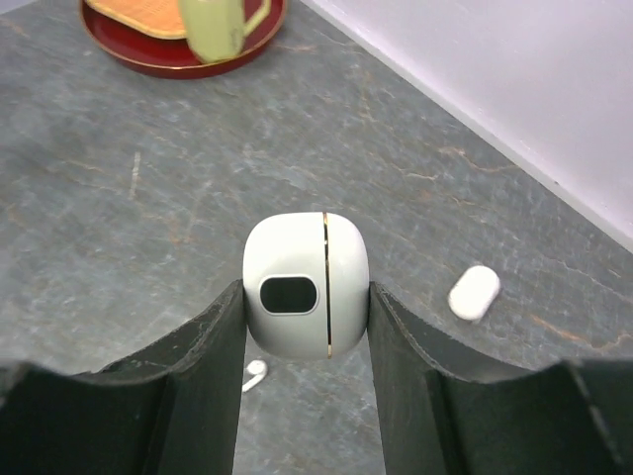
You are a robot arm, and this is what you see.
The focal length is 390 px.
How far from the camera would you say point (x=372, y=327) is? I need it in centimetres.
Answer:
12.6 centimeters
Taking depth into account, what's the distance between point (x=176, y=148) and point (x=109, y=60)? I need it in centimetres.
Answer:
19.3 centimeters
Camera distance of point (x=109, y=60)? I need it in centimetres.
Answer:
54.6 centimeters
